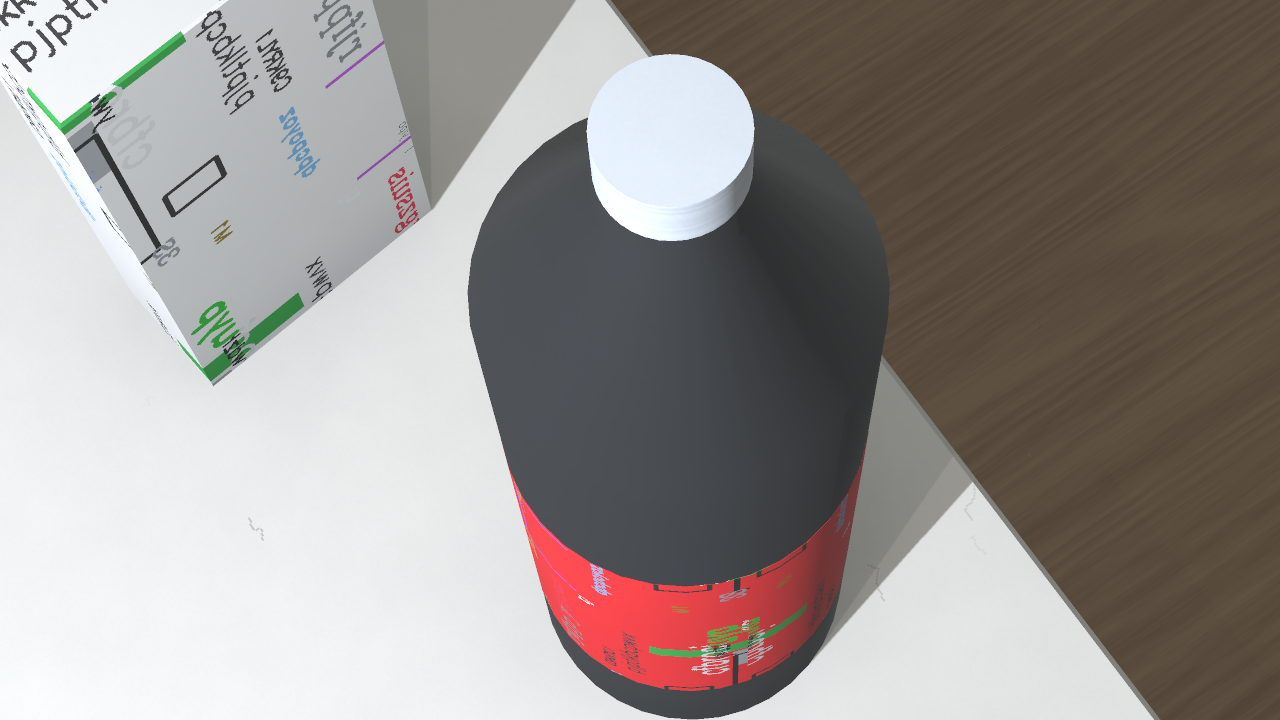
Q1. Estimate depth: the bottle @ column 683, row 384.
A1. The bottle @ column 683, row 384 sits 487 millimeters from the camera.

Q2. how far is it point column 1056, row 707 to the bottle @ column 683, row 384
A2. The straight-line distance between point column 1056, row 707 and the bottle @ column 683, row 384 is 279 millimeters.

Q3. Estimate how far from the lens point column 478, row 330 is.
A3. The distance from the camera to point column 478, row 330 is 517 millimeters.

Q4. Please tell me the depth of point column 221, row 107 as seen from the camera.
A4. Point column 221, row 107 appears at a camera distance of 636 millimeters.

Q5. Nearer to camera: point column 1056, row 707, or point column 1236, row 461?
A5. Of point column 1236, row 461 and point column 1056, row 707, the one nearer the lens is point column 1056, row 707.

Q6. Looking at this photo, what's the depth of point column 767, row 658?
A6. From where the picture was taken, point column 767, row 658 is about 674 millimeters away.

Q7. How far do you reckon point column 767, row 658 is from point column 1236, row 461?
A7. Going straight from point column 767, row 658 to point column 1236, row 461 covers 862 millimeters.

Q8. From this vantage point, how far off is point column 398, row 77?
A8. The depth of point column 398, row 77 is 798 millimeters.

